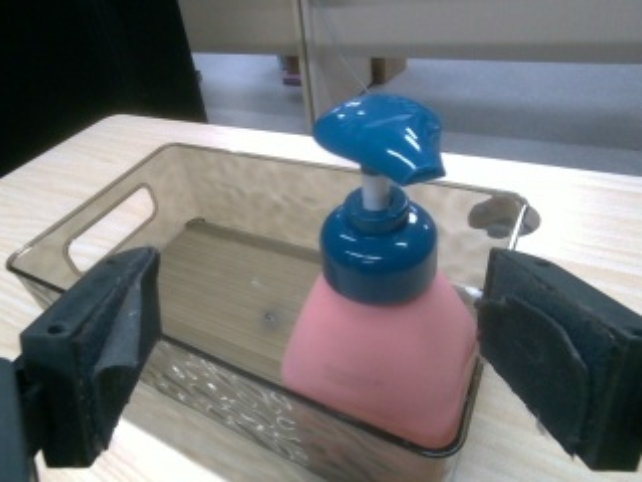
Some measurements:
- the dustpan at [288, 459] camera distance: No dustpan visible
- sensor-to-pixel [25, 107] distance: 1018 millimeters
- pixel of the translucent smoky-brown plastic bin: [103, 213]
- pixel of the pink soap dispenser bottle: [380, 356]
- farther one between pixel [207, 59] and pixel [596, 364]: Pixel [207, 59]
